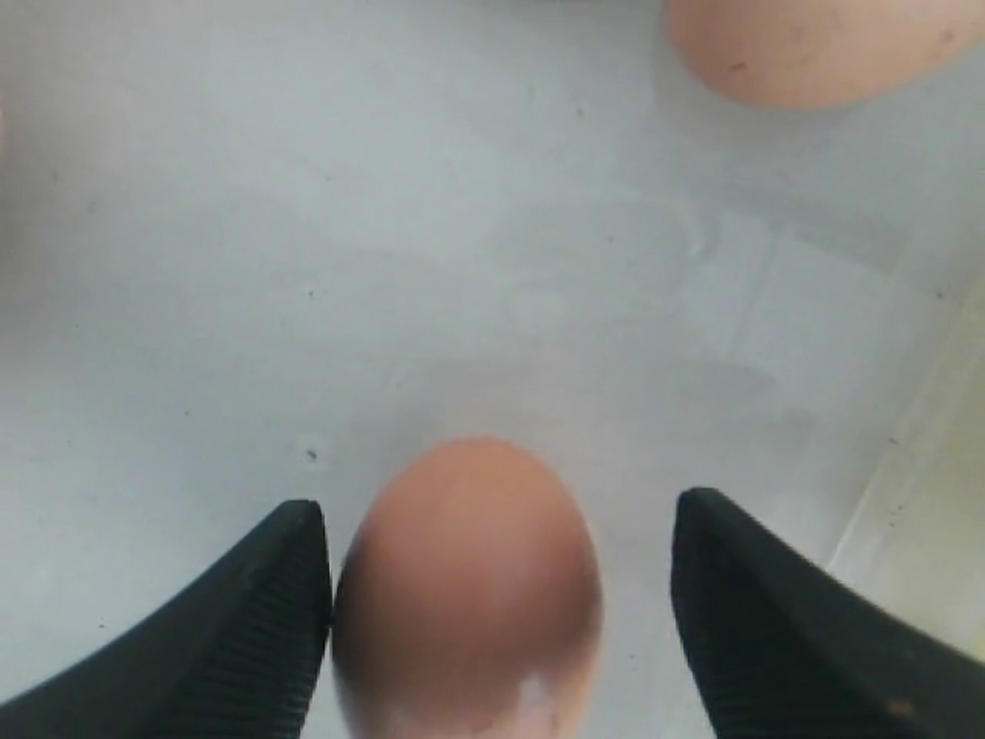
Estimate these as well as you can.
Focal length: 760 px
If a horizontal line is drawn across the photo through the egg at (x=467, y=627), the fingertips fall above it.
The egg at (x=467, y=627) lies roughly 21 millimeters from the fingertips.
